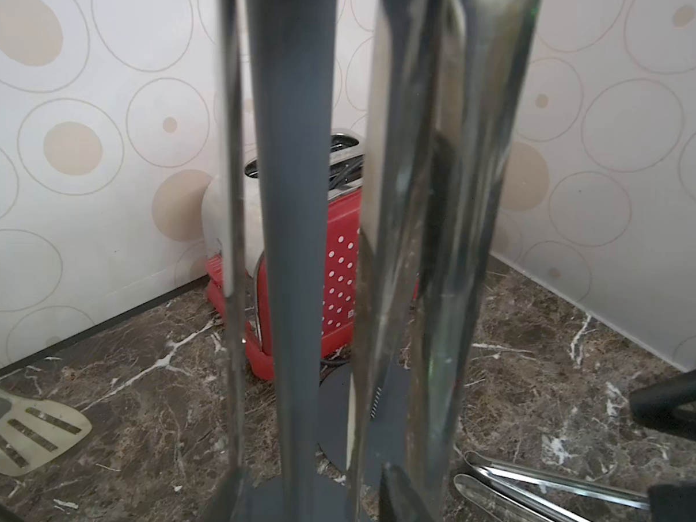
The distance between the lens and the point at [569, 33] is 20.7 inches.
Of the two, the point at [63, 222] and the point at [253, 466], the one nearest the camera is the point at [253, 466].
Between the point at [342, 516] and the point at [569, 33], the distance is 23.4 inches.
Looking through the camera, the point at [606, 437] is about 17.0 inches away.
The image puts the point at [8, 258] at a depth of 16.4 inches.
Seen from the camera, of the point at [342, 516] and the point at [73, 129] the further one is the point at [73, 129].
